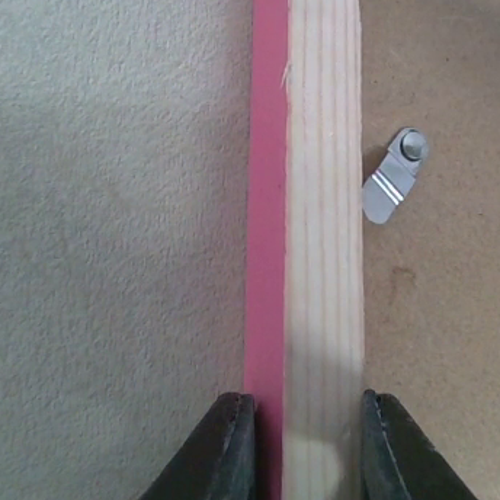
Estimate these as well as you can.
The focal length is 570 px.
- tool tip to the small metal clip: 0.047 meters
